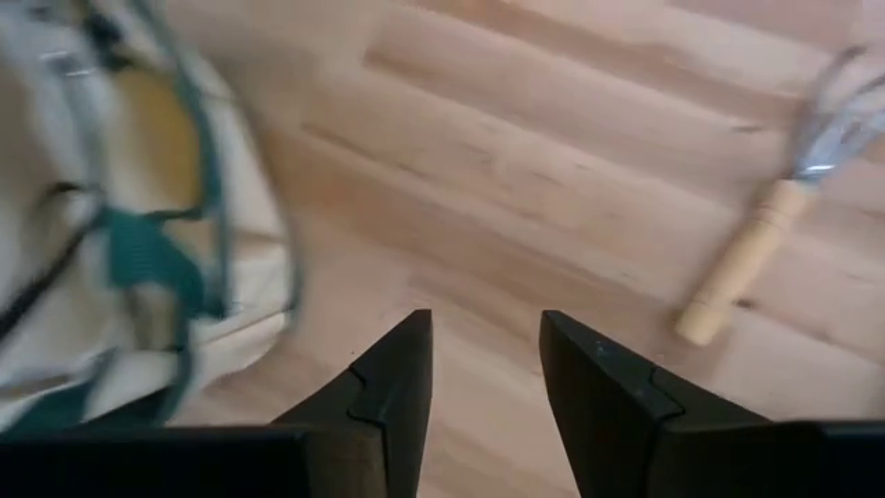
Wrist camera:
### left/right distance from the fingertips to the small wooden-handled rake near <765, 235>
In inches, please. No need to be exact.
Right: 6 in.

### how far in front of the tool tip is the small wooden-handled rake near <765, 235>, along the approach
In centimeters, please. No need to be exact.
12 cm.

